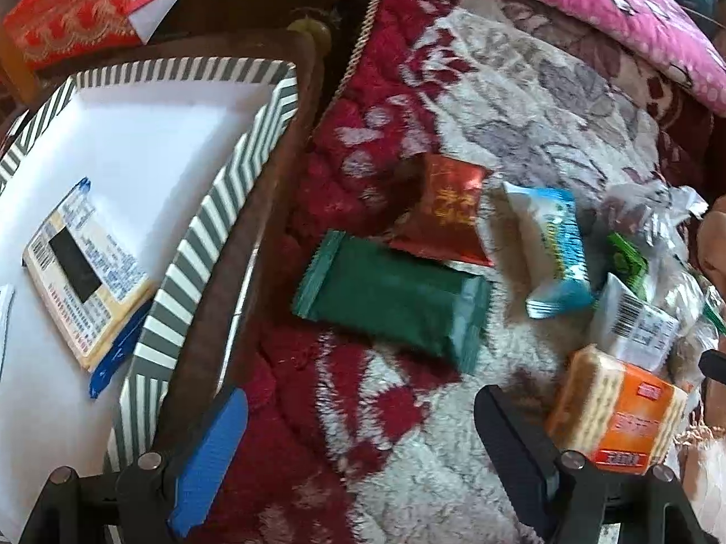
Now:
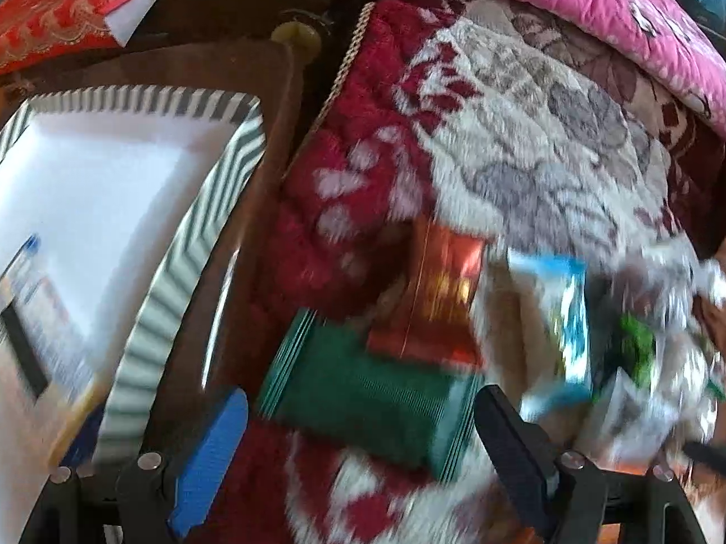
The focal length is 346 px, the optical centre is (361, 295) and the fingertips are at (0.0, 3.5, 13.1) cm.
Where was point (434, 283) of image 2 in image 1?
[442, 196]
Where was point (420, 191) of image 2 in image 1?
[428, 139]
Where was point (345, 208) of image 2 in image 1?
[365, 153]
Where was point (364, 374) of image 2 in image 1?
[387, 279]
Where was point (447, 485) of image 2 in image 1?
[469, 378]
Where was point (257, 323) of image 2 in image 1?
[292, 248]
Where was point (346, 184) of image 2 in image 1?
[365, 136]
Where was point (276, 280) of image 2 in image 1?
[308, 210]
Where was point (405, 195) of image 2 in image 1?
[415, 142]
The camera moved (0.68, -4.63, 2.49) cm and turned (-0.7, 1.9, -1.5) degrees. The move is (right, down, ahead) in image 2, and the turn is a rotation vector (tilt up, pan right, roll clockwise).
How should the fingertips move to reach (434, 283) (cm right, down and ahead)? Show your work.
Match in image 1: (442, 196)
Lens distortion: small
With the camera's turn undone = (442, 196) rotated by (0.7, -1.9, 1.5) degrees = (433, 194)
Parallax in y = 194 - 283 = -89 px
Pixels from centre = 194 - 295 = -101 px
Depth = (focal length · move down - pixels from centre · move ahead) / parallax = (346 · (-4.63) - (-101) · 2.49) / (-89) = (-1601.98 - (-251.49)) / (-89) = -1350.49 / (-89) = 15.2 cm
Right of the camera = (x - centre x) · depth / focal length = (434 - 361) · 15.2 / 346 = 3.2 cm
Down from the camera = (y - centre y) · depth / focal length = (283 - 295) · 15.2 / 346 = -0.5 cm
Offset = (right, down, depth) - fingertips = (3.2, -0.5, 15.2) - (0.0, 3.5, 13.1) = (3.2, -4.0, 2.1) cm
If I closed now, would that point be between the fingertips? no
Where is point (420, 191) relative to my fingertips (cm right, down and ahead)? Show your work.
Match in image 1: (428, 139)
Lens distortion: too large to triangulate
Depth ≈ 18.4 cm
Right of the camera ≈ 3.3 cm
Down from the camera ≈ -5.8 cm
Offset = (right, down, depth) - fingertips = (3.3, -5.8, 18.4) - (0.0, 3.5, 13.1) = (3.3, -9.3, 5.3) cm
If I closed now, would that point be between the fingertips? no
